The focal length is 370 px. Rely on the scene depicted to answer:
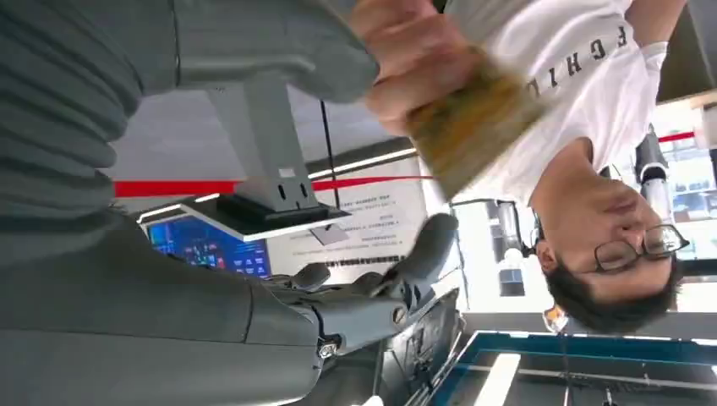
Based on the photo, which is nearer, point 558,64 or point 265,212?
point 558,64

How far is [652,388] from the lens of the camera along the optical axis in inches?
118.72

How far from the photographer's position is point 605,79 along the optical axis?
632mm

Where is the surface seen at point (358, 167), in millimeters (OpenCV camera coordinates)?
(-4, -586, 5777)

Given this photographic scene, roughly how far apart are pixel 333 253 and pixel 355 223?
633mm

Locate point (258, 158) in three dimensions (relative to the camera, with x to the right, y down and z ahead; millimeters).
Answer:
(-309, -143, 1123)

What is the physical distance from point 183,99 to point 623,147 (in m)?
2.76

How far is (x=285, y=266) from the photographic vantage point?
6.29 m

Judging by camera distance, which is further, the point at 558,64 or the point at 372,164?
the point at 372,164

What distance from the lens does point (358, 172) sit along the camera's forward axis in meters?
5.75

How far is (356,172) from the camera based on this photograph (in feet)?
18.91

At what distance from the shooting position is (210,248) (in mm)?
6332

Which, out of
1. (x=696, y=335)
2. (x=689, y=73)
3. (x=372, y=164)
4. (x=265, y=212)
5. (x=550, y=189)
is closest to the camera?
(x=550, y=189)

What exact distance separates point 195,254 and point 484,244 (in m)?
4.92

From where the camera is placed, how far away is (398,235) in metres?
5.49

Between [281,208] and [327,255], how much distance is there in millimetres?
4996

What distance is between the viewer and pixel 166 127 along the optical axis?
10.621 ft

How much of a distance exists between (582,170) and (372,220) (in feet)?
16.70

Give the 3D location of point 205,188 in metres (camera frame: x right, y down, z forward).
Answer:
(-0.553, -0.061, 1.309)

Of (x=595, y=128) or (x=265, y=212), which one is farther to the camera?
(x=265, y=212)

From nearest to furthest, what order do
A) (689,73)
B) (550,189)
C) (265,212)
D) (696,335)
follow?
1. (550,189)
2. (265,212)
3. (689,73)
4. (696,335)

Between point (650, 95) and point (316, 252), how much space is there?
18.605 ft

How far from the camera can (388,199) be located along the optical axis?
5587 mm
